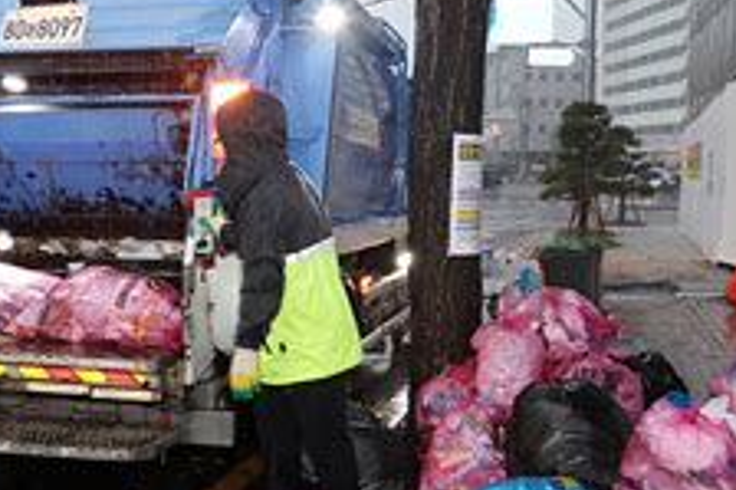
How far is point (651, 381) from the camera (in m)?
5.598
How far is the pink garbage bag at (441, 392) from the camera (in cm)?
505.5
